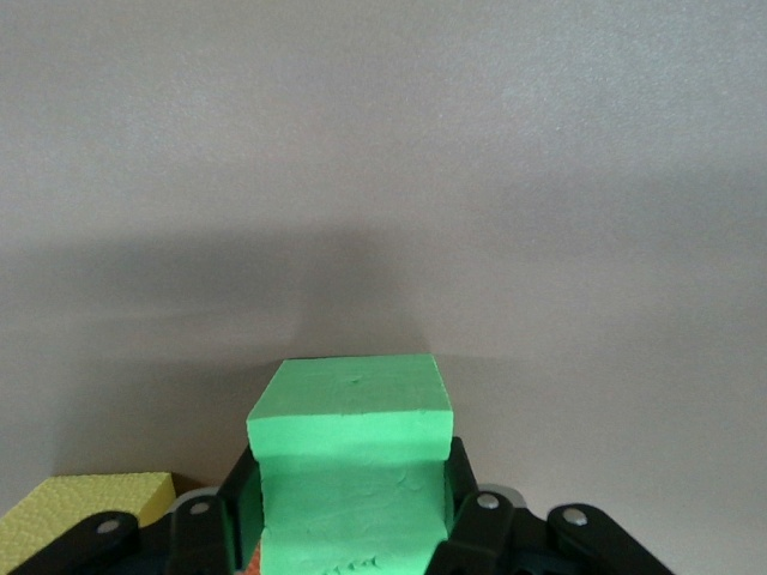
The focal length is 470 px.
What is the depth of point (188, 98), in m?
0.169
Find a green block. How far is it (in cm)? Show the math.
Location: (350, 434)
Endpoints: (260, 464), (442, 464)
Size in pixels = 442 - 260 = 182 px
Actual size ≈ 5.3 cm
Depth = focal length * actual size / size in pixels = 470 * 5.3 / 182 = 13.7 cm
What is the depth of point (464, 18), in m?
0.158
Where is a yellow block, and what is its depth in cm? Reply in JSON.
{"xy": [65, 500], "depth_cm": 19.9}
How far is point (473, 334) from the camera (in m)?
0.186
